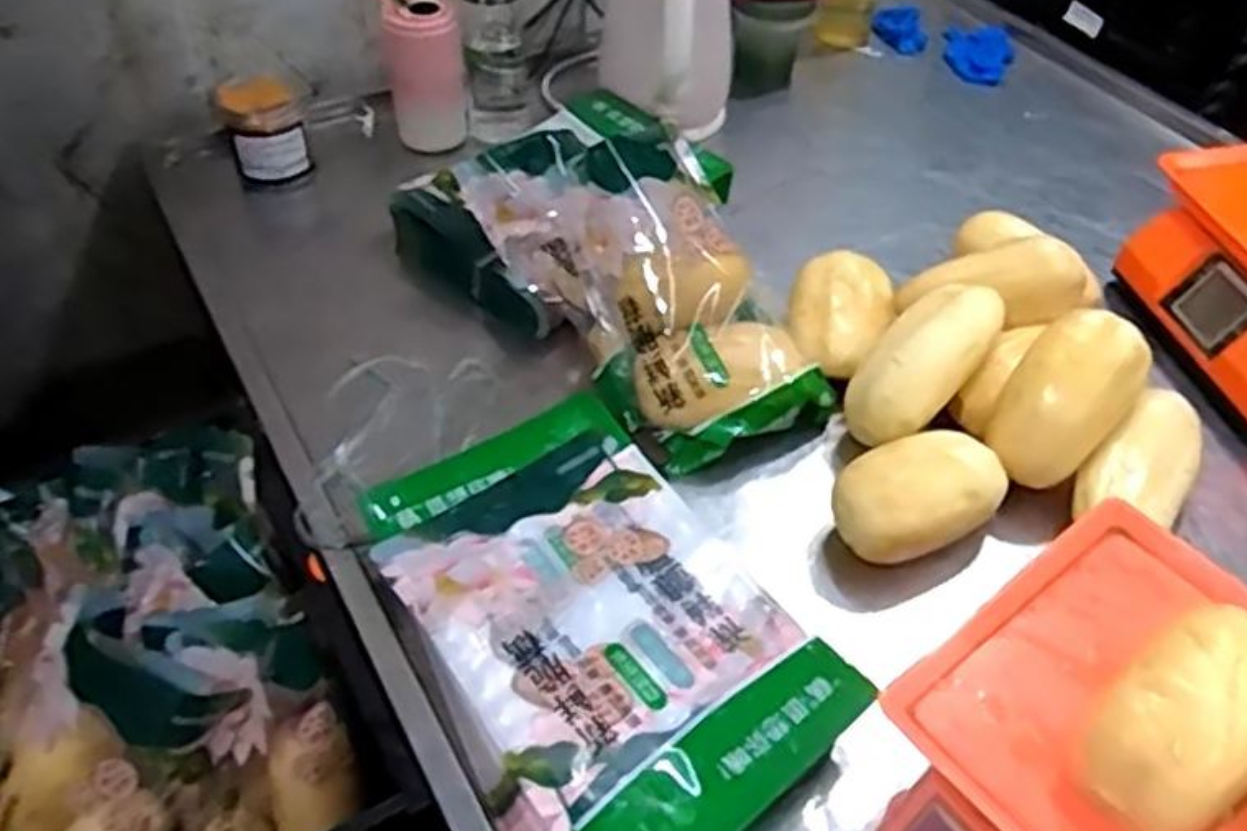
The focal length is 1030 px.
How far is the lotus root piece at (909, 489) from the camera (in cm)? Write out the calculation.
Edge pixels: (835, 528), (1000, 462)
Physical span ≈ 13.5 cm
Span in pixels = √((1000 − 835)² + (528 − 462)²) = 178 px
Depth = focal length × physical span ÷ span in pixels = 1030 × 13.5 ÷ 178 = 78.1 cm
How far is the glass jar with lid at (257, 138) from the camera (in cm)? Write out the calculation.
Edge pixels: (247, 79), (284, 185)
Physical span ≈ 11.6 cm
Span in pixels = √((284 − 247)² + (185 − 79)²) = 112 px
Depth = focal length × physical span ÷ span in pixels = 1030 × 11.6 ÷ 112 = 106.7 cm
